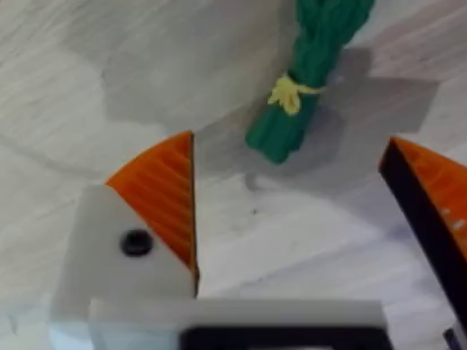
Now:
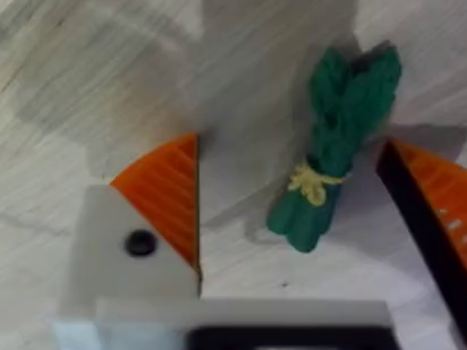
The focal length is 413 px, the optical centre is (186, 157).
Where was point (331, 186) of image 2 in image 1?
[306, 95]
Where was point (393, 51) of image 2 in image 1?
out of view
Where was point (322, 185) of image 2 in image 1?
[297, 94]
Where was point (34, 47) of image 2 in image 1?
out of view
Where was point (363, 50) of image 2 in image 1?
out of view
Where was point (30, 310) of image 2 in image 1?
[16, 213]
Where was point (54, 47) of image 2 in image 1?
out of view
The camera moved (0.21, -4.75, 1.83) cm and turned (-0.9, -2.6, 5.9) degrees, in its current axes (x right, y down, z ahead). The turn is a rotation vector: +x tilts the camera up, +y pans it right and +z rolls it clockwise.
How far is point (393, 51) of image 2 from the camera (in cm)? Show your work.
Same point in image 1: out of view, so can't triangulate
Depth by eye ≈ 14.1 cm
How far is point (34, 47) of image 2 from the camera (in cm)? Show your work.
Same point in image 1: out of view, so can't triangulate
Depth by eye ≈ 14.7 cm
